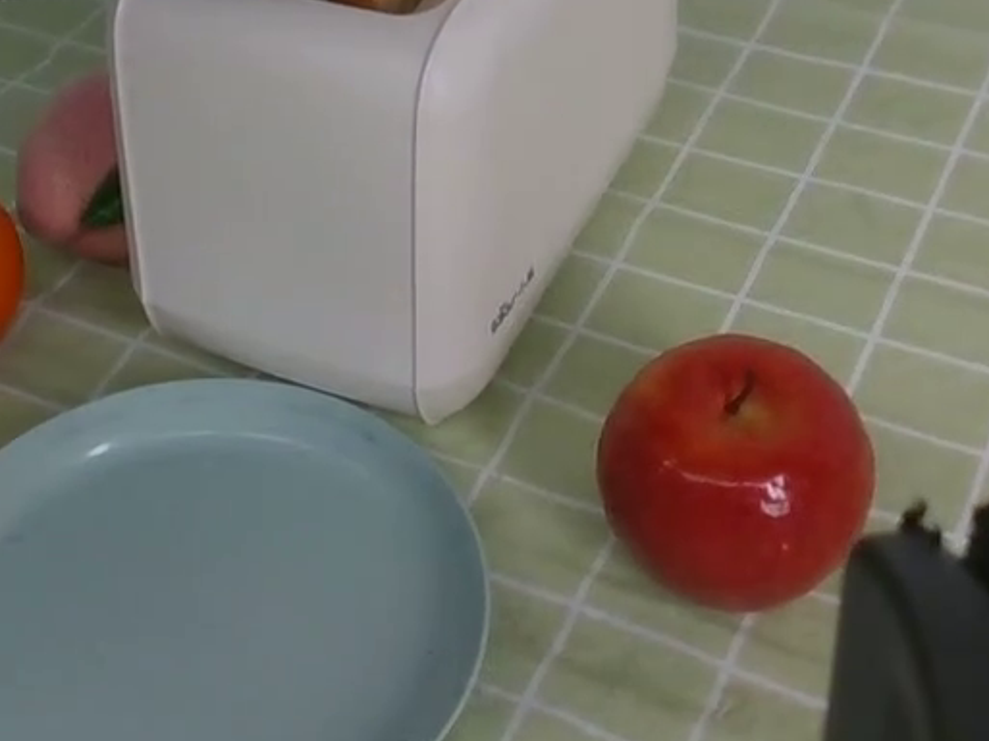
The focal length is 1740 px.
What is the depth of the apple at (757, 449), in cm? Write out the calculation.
Physical size ≈ 7.9 cm
Opposite edges: (642, 565), (830, 377)
Apparent size = √((830 - 642)² + (565 - 377)²) = 266 px
Depth = focal length × physical size / apparent size = 1740 × 7.9 / 266 = 51.7 cm
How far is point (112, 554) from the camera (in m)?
0.577
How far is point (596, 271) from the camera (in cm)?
67.1
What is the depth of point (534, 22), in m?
0.532
